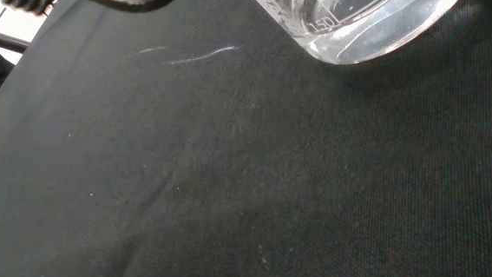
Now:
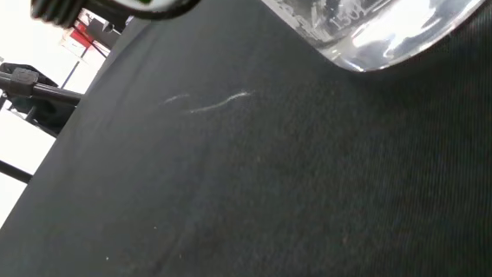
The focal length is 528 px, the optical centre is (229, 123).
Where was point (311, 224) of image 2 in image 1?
[312, 156]
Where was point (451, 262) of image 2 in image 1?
[440, 178]
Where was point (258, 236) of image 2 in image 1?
[259, 168]
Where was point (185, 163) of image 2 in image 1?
[171, 109]
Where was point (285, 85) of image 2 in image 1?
[276, 41]
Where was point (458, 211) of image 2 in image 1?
[445, 141]
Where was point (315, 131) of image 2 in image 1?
[310, 81]
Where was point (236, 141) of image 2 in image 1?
[227, 90]
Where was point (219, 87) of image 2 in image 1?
[201, 41]
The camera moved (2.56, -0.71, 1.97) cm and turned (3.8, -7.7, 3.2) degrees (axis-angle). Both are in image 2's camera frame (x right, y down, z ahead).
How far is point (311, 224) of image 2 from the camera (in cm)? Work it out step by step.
Match in image 1: (312, 156)
Lens distortion: small
With the camera's turn undone = (312, 156) rotated by (-3.8, 7.7, -3.2) degrees = (390, 186)
Shift in x = 390 - 311 = 79 px
Pixels from centre = 390 - 229 = 161 px
Depth = (focal length × move right - pixels from centre × move ahead) / shift = (528 × 2.56 - 161 × 1.97) / 79 = (1351.68 - 317.17) / 79 = 1034.51 / 79 = 13.1 cm
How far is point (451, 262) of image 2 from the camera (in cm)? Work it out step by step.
Match in image 1: (440, 178)
Lens distortion: small
With the camera's turn undone = (440, 178) rotated by (-3.8, 7.7, -3.2) degrees = (534, 204)
Shift in x = 534 - 451 = 83 px
Pixels from centre = 534 - 229 = 305 px
Depth = (focal length × move right - pixels from centre × move ahead) / shift = (528 × 2.56 - 305 × 1.97) / 83 = (1351.68 - 600.85) / 83 = 750.83 / 83 = 9.0 cm
